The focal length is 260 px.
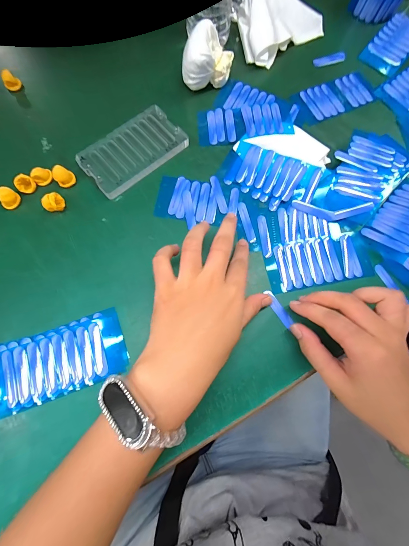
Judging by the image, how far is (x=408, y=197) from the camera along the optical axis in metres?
0.310

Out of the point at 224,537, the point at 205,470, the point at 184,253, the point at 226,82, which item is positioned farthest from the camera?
the point at 205,470

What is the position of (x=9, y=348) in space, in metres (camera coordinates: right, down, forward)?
(-0.187, 0.073, 0.250)

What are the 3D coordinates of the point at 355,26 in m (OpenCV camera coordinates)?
(0.238, -0.388, 0.411)

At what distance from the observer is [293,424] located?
430 millimetres

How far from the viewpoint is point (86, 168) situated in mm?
305

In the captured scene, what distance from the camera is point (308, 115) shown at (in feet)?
1.147

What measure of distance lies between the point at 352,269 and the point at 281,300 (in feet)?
0.297

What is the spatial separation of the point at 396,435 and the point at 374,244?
18.7 cm

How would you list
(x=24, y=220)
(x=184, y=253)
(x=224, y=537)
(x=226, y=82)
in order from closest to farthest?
(x=184, y=253), (x=224, y=537), (x=24, y=220), (x=226, y=82)

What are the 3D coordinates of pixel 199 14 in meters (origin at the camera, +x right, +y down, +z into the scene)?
(-0.007, -0.332, 0.334)

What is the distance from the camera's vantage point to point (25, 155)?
31.5cm

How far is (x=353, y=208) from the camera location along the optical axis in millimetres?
296

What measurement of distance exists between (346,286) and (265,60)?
0.327 metres

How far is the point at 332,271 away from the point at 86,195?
0.295 meters

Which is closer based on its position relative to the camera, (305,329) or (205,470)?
(305,329)

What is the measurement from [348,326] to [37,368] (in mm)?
284

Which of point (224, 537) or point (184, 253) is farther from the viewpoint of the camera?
point (224, 537)

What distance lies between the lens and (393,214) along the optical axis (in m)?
0.304

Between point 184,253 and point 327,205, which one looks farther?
point 327,205

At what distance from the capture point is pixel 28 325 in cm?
26.4

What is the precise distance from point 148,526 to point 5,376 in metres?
0.279

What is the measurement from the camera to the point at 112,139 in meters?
0.316
